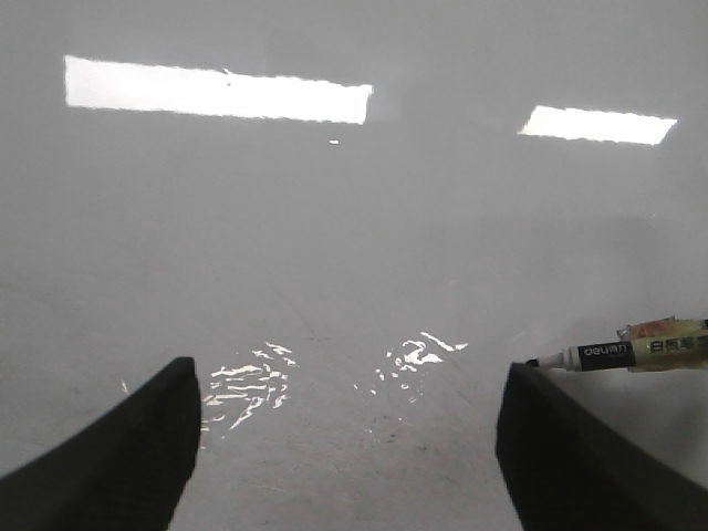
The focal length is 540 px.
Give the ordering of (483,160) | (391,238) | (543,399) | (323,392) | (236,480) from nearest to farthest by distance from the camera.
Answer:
(543,399) < (236,480) < (323,392) < (391,238) < (483,160)

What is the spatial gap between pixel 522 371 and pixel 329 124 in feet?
0.690

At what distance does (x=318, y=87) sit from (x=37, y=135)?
13.5 cm

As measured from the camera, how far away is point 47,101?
9.13 inches

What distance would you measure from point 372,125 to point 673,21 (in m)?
0.317

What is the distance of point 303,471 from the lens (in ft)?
0.836

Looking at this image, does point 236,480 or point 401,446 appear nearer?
point 236,480

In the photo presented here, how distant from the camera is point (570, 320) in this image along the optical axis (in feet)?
1.147

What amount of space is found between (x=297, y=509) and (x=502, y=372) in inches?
5.46

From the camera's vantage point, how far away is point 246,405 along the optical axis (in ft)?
0.814

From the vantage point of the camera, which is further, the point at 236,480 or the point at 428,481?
the point at 428,481

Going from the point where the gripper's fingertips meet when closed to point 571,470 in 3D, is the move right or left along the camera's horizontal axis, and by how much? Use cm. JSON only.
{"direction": "right", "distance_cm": 3.4}

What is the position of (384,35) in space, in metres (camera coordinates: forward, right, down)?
(0.319, 0.017, -0.121)

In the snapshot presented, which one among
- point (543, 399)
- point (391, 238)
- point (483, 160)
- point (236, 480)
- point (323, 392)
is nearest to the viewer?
point (543, 399)

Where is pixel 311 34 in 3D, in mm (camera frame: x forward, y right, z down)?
(296, -23, -113)

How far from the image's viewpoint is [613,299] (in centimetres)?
37.1

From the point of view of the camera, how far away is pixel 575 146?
379mm

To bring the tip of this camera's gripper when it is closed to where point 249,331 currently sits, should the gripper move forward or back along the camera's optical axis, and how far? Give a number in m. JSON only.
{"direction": "forward", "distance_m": 0.138}

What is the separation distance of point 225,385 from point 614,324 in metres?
0.262

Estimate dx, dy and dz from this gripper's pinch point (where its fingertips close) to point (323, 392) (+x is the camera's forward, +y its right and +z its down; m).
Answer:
(0.149, -0.015, 0.039)

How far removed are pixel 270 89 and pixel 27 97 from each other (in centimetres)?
10.8

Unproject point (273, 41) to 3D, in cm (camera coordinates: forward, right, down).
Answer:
(28.5, -4.2, -10.5)

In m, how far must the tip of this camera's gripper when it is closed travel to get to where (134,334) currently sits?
0.149

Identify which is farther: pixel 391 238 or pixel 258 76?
pixel 391 238

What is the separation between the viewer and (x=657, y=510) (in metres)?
0.067

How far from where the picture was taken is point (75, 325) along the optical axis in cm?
22.3

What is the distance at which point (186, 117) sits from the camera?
0.258 m
